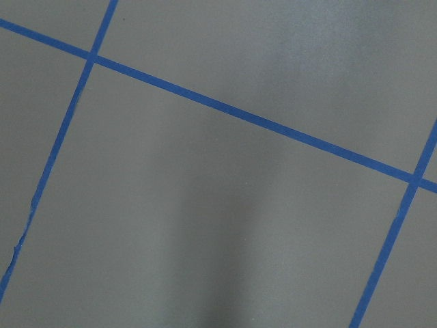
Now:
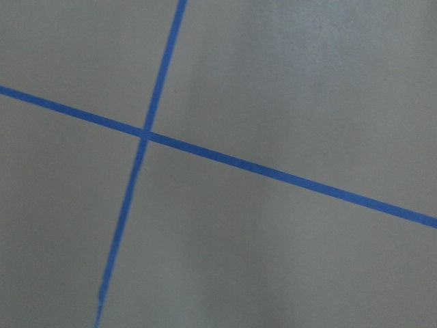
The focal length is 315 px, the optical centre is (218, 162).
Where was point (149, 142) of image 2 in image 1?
[94, 64]
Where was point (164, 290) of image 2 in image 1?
[92, 204]
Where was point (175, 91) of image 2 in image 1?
[123, 19]
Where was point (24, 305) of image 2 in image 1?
out of view
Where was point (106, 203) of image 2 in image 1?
[48, 118]
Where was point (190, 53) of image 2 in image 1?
out of view
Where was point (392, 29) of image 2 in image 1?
out of view
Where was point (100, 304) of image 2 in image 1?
[31, 212]
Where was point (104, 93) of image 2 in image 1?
[59, 15]
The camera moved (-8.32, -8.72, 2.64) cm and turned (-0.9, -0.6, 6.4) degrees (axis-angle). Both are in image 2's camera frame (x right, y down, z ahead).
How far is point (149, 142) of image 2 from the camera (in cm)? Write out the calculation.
Same point in image 1: (94, 64)
Lens distortion: small
Corrected for the turn = (94, 64) rotated by (0.9, 0.6, -6.4) degrees = (87, 73)
Disparity in y = 73 − 142 = -69 px
Pixels from centre = 73 − 162 = -89 px
Depth = (focal length × move down − pixels from centre × move ahead) / disparity = (315 × (-8.72) − (-89) × 2.64) / (-69) = (-2746.8 − (-234.96)) / (-69) = -2511.84 / (-69) = 36.4 cm
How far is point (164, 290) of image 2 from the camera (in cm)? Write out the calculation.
Same point in image 1: (92, 204)
Lens distortion: small
Corrected for the turn = (92, 204) rotated by (0.9, 0.6, -6.4) degrees = (101, 212)
Disparity in y = 212 − 290 = -78 px
Pixels from centre = 212 − 162 = 50 px
Depth = (focal length × move down − pixels from centre × move ahead) / disparity = (315 × (-8.72) − 50 × 2.64) / (-78) = (-2746.8 − 132) / (-78) = -2878.8 / (-78) = 36.9 cm
